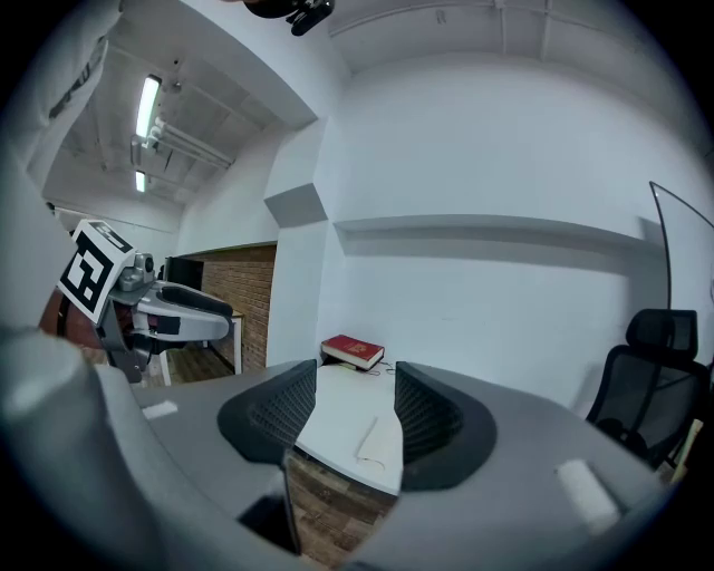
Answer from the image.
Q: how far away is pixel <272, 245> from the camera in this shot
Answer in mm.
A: 1288
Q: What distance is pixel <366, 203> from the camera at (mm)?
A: 741
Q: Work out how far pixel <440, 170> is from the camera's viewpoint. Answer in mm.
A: 592
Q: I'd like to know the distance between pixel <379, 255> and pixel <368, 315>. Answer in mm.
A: 311
